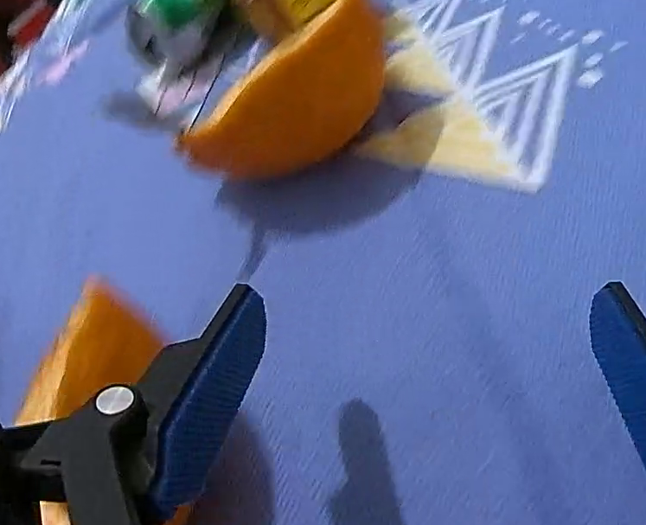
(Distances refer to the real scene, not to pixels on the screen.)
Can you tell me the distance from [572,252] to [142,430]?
0.387ft

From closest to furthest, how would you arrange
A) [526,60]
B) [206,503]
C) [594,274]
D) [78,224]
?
[594,274] < [206,503] < [526,60] < [78,224]

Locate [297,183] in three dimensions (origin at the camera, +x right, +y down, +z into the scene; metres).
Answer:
(-0.010, -0.030, 0.206)

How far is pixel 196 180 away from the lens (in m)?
0.241

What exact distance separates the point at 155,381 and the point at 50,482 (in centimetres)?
2.7

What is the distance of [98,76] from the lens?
39.6 cm

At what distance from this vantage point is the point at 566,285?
5.29 inches

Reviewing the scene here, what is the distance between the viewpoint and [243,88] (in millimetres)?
157

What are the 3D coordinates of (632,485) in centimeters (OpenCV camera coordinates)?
(6.7, 5.6, 10.1)

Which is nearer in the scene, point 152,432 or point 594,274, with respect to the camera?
point 152,432

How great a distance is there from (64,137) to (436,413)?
0.335 m

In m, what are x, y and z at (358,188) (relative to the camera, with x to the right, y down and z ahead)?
(0.013, -0.026, 0.190)

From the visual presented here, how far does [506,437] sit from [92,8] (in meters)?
0.597

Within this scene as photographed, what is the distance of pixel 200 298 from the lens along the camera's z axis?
0.200 m

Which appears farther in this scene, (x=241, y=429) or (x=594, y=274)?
(x=241, y=429)

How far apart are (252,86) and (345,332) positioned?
8.0 cm

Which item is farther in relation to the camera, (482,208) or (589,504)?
(482,208)

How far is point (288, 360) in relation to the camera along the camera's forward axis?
16.7 cm

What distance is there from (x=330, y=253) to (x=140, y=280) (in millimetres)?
93

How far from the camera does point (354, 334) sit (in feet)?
0.527

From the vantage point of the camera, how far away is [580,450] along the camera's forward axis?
0.112m

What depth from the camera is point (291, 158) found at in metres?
0.180

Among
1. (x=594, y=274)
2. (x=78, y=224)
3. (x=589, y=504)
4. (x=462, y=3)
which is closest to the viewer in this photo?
(x=589, y=504)
